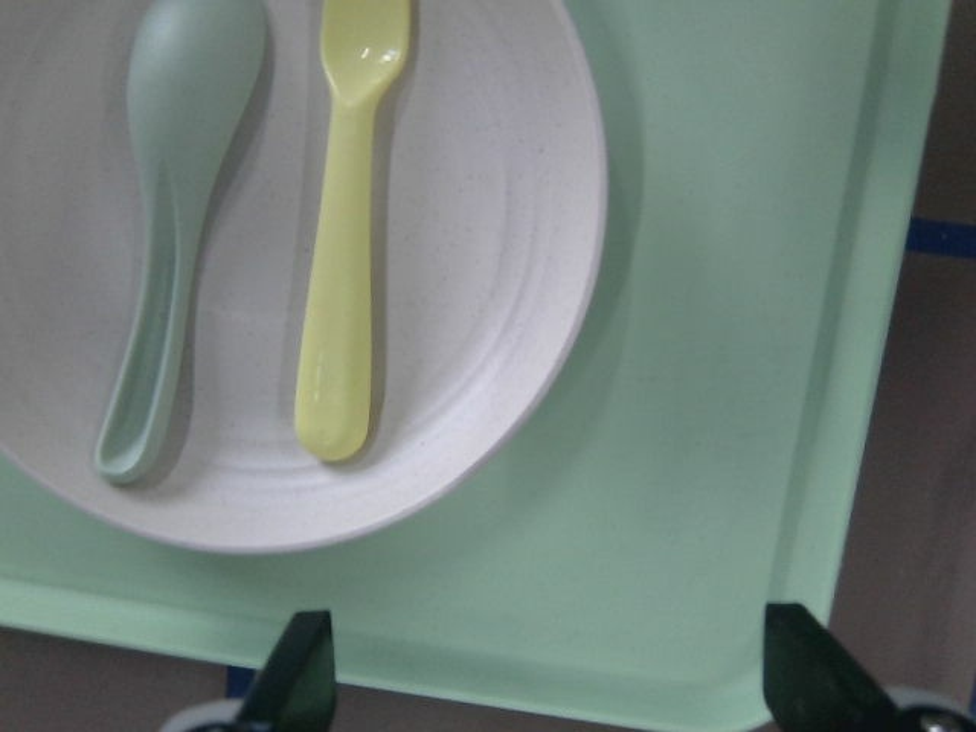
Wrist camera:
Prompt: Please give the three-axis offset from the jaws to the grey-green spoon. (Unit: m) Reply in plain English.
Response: 0.094 meters to the left, 0.142 meters up and 0.052 meters forward, relative to the hand.

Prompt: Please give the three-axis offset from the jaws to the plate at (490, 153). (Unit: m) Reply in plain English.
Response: 0.013 meters to the left, 0.116 meters up and 0.063 meters forward, relative to the hand.

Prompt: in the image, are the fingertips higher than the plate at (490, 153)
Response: No.

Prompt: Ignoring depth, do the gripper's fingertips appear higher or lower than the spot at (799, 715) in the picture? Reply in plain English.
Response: In the picture, the gripper's fingertips appear higher than the spot at (799, 715).

